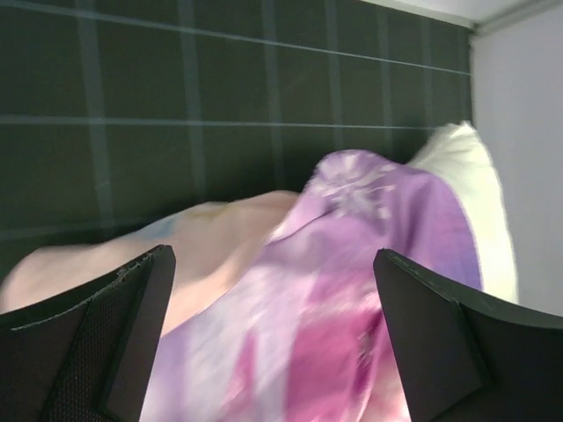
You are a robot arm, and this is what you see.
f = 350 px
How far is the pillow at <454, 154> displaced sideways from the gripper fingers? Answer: right 0.243m
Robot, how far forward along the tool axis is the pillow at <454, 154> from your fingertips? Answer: about 0.281m
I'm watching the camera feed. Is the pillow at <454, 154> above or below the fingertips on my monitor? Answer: above
